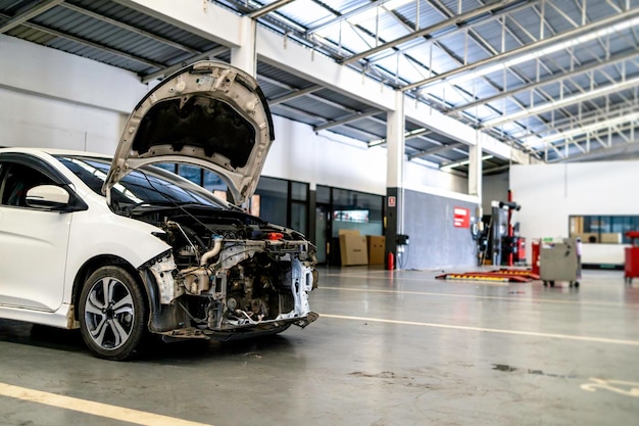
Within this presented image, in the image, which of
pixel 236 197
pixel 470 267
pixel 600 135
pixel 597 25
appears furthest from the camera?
pixel 600 135

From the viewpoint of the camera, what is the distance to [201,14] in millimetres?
10266

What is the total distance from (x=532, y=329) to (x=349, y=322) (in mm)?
1788

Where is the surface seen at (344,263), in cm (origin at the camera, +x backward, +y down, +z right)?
(-1912, 176, 88)

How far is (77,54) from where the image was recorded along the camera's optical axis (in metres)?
12.0

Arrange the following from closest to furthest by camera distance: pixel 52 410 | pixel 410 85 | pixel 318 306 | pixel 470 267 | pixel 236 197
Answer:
pixel 52 410 → pixel 236 197 → pixel 318 306 → pixel 410 85 → pixel 470 267

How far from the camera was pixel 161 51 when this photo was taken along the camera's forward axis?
486 inches

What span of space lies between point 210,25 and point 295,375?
874 centimetres

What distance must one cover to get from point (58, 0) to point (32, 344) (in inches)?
284

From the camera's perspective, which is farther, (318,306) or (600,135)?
(600,135)

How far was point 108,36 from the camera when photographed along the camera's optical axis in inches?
448

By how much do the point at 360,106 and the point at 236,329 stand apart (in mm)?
14831

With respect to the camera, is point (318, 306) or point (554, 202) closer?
point (318, 306)

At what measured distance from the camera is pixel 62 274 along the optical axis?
3768mm

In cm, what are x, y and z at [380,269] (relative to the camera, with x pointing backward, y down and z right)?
(-1741, 180, 194)

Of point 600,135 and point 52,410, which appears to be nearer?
point 52,410

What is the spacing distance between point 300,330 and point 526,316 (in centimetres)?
294

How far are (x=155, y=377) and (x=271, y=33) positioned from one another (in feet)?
33.5

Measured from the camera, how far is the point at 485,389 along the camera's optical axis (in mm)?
3061

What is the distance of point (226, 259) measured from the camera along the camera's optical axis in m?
3.62

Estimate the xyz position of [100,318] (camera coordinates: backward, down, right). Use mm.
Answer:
(-3637, 702, -1463)

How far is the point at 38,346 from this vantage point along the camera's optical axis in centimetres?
393

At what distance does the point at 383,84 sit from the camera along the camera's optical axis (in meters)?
16.4
